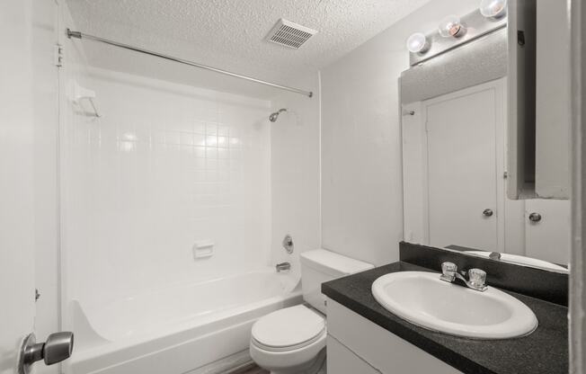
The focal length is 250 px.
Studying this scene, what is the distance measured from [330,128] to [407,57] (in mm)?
718

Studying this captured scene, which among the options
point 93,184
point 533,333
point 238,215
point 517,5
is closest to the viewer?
point 517,5

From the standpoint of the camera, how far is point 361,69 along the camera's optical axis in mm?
1700

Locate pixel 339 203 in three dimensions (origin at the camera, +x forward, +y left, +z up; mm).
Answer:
(1909, -349, -126)

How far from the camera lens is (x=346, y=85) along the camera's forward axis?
1825mm

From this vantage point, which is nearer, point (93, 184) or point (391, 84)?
point (391, 84)

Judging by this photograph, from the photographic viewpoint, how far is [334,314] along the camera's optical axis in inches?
41.6

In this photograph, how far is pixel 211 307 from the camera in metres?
2.33

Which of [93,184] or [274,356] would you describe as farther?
[93,184]

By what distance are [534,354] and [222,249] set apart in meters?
2.30

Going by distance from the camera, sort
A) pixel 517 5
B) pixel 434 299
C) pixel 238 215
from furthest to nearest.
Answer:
1. pixel 238 215
2. pixel 434 299
3. pixel 517 5

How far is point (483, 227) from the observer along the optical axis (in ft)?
3.65

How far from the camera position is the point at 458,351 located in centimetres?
65

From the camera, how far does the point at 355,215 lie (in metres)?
1.77

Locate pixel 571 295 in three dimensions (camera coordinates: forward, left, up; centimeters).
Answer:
(21, -23, -9)

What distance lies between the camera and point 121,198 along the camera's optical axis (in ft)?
6.83

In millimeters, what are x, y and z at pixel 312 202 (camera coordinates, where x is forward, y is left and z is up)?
(2172, -166, -135)

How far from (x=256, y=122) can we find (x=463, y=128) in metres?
2.02

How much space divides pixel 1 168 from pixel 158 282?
212 centimetres

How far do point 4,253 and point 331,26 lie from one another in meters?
1.66

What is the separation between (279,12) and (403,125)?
92 cm

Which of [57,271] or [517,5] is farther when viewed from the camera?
[57,271]

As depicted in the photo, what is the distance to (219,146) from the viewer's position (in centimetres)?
252
